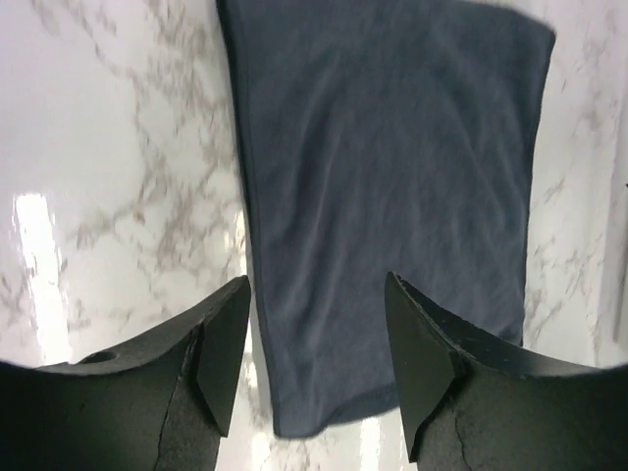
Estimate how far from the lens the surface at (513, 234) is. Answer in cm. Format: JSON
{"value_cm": 37.7}

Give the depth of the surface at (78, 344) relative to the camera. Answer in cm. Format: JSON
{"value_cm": 22.7}

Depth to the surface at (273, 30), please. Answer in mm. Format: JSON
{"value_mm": 244}

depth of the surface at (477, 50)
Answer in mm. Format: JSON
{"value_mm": 320}

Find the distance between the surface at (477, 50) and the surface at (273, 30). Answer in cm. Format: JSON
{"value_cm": 18.1}

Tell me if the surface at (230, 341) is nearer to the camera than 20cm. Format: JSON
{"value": true}

